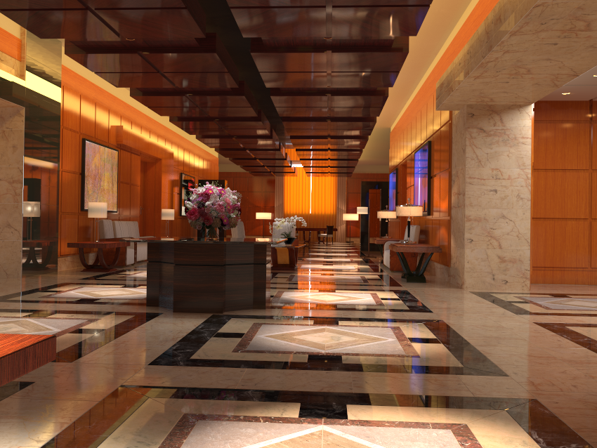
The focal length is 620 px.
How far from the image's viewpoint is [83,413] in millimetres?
2984

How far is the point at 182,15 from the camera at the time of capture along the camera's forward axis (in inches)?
277

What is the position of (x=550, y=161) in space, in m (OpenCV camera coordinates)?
(4.13, -1.02, 10.27)

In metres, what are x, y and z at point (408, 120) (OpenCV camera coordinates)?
(2.80, -2.64, 15.90)

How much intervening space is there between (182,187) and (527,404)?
18.3 meters

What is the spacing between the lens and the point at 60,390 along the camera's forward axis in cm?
339

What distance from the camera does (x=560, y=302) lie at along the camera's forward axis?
785cm

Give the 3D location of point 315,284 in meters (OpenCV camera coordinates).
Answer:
(0.25, 0.93, 9.58)

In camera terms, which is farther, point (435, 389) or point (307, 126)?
point (307, 126)

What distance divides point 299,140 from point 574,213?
871 cm

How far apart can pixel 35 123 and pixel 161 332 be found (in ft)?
21.4

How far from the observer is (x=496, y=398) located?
3404 mm

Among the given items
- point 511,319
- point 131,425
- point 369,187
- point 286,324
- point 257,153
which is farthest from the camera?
point 369,187

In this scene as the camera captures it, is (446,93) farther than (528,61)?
Yes

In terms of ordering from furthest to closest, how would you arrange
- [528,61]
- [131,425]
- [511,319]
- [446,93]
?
[446,93], [528,61], [511,319], [131,425]

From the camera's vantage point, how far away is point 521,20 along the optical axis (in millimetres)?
5467

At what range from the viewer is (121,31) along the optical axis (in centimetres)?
762

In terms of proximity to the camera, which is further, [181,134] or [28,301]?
[181,134]

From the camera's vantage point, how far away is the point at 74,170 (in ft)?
39.4

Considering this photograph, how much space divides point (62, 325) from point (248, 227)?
2868 cm

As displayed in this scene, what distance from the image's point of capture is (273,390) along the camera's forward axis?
3.47 metres

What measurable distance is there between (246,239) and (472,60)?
3.35 meters

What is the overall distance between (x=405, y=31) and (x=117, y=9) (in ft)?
11.1
